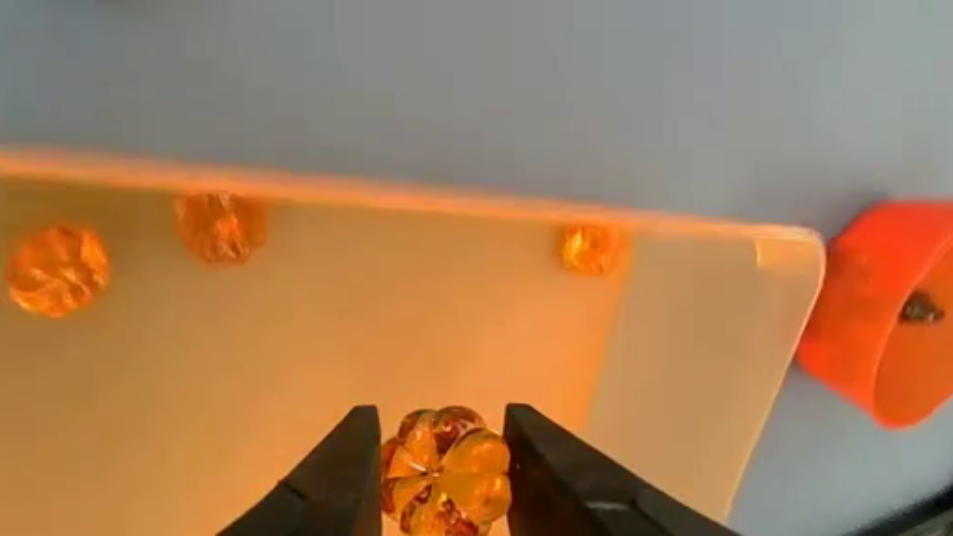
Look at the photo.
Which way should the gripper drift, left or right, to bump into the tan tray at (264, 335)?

Left

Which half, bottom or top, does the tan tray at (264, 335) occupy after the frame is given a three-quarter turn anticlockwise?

Top

